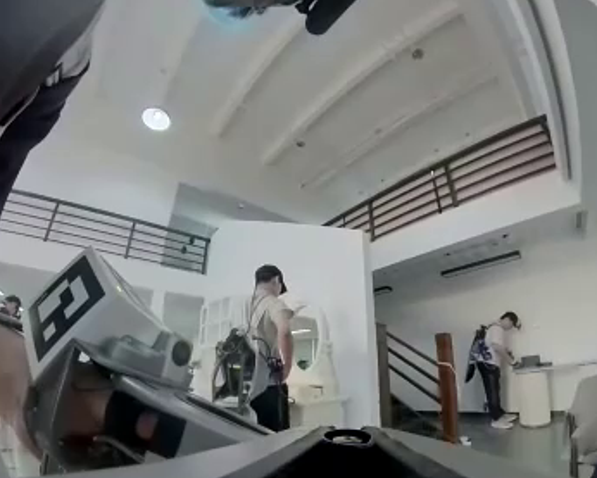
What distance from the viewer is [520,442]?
4.794 ft

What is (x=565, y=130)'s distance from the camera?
1.517 m

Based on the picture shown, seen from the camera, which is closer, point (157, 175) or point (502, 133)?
point (502, 133)

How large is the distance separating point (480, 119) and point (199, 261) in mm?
7018

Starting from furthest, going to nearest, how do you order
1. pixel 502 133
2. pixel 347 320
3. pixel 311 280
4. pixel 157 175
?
pixel 157 175
pixel 502 133
pixel 311 280
pixel 347 320

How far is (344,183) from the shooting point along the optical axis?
771.2cm

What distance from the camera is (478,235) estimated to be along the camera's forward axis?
2.652 metres

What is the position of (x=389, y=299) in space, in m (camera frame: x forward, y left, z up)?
(4.486, -1.645, -1.068)

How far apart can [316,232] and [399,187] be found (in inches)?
84.04

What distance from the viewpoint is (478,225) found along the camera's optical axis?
105.23 inches

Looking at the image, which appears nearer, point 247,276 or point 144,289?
point 247,276

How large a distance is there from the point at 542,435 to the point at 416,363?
1.987m

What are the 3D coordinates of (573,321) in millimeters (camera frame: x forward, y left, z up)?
(2048, -3382, -817)

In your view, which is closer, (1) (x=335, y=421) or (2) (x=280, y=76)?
(1) (x=335, y=421)

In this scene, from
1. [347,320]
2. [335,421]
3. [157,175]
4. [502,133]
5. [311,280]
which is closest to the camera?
[335,421]

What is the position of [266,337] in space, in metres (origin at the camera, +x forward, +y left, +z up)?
(1.406, 0.192, -0.541)

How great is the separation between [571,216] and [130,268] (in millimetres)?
7230

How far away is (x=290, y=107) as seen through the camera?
5946 millimetres

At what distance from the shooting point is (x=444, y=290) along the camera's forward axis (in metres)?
3.687

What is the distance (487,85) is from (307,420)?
21.126 ft

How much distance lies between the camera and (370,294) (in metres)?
1.910

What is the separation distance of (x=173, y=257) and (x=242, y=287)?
259.3cm

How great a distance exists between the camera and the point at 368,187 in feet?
25.375
